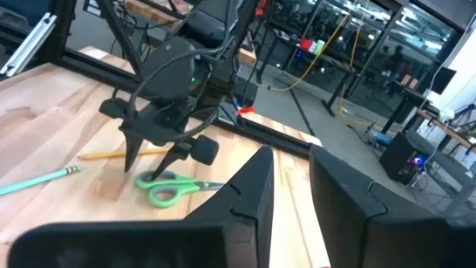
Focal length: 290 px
1. Horizontally, does moving the gripper right lead toward the green-handled scissors at pixel (x=172, y=184)? Yes or no?
No
2. In this wrist-camera shot, is the yellow pencil at pixel (x=96, y=155) to the right or the left of the green-handled scissors at pixel (x=172, y=184)?
Left
3. Moving the thin teal pen at pixel (x=64, y=172) horizontally to reach the green-handled scissors at pixel (x=172, y=184): right or left?
Right
4. If the gripper has to avoid the thin teal pen at pixel (x=64, y=172), which way should it move vertically in the image, up or down?
Up
